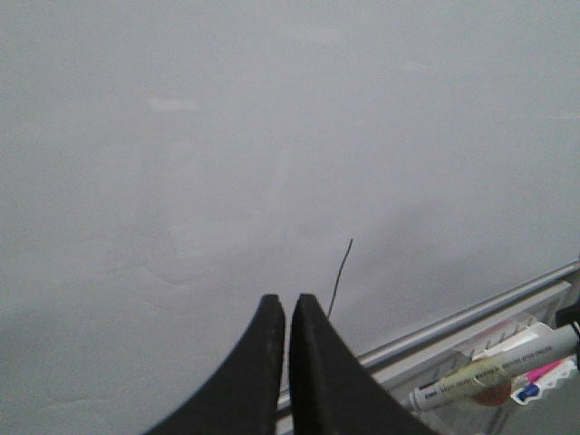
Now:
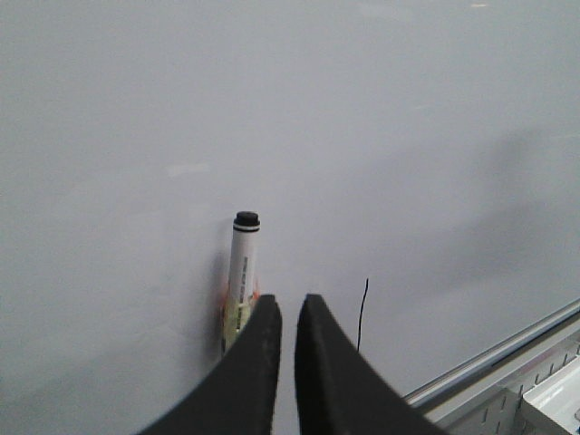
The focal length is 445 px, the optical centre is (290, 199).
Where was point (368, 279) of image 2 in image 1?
[352, 240]
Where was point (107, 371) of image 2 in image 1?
[77, 306]
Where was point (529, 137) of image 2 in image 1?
[530, 113]
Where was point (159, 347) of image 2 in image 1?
[134, 287]
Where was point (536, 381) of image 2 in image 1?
[486, 347]
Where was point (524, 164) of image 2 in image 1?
[519, 141]
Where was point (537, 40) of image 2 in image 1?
[559, 12]
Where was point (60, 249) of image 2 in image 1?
[35, 175]
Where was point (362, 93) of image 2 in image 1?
[376, 44]
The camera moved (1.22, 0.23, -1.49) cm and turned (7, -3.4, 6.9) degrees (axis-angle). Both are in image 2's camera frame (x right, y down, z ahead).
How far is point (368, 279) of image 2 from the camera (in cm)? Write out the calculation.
In image 1: (352, 240)
Lens distortion: small
Without the rotation = (352, 240) rotated by (-7, 3.4, -6.9) degrees = (388, 287)
Shift in x = 388 - 368 = 20 px
Pixels from centre = 388 - 290 = 98 px
Depth = (focal length * move right - pixels from centre * move ahead) / shift = (445 * 1.22 - 98 * (-1.49)) / 20 = (542.9 - (-146.02)) / 20 = 688.92 / 20 = 34.4 cm
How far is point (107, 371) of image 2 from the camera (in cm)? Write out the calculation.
In image 1: (77, 306)
Lens distortion: small
Without the rotation = (77, 306) rotated by (-7, 3.4, -6.9) degrees = (118, 386)
Shift in y = 386 - 371 = 15 px
Pixels from centre = 386 - 199 = 187 px
Depth = (focal length * move down - pixels from centre * move ahead) / shift = (445 * 0.23 - 187 * (-1.49)) / 15 = (102.35 - (-278.63)) / 15 = 380.98 / 15 = 25.4 cm
